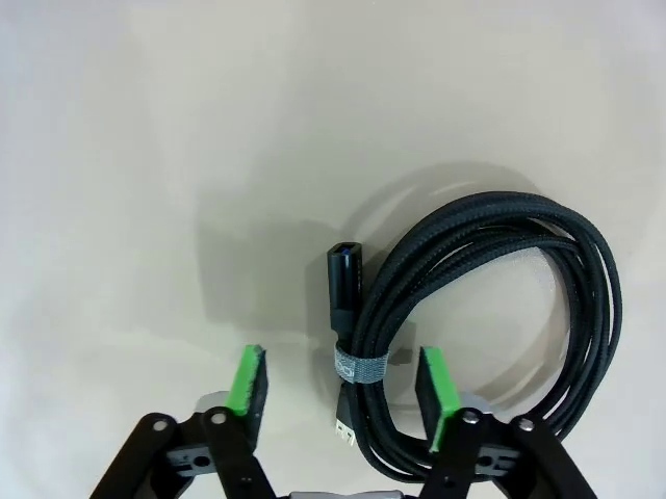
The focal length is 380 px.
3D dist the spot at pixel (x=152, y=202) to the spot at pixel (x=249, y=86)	5.8 centimetres
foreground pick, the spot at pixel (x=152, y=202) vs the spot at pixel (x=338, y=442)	the spot at pixel (x=152, y=202)
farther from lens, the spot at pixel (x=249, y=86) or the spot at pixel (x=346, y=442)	the spot at pixel (x=346, y=442)
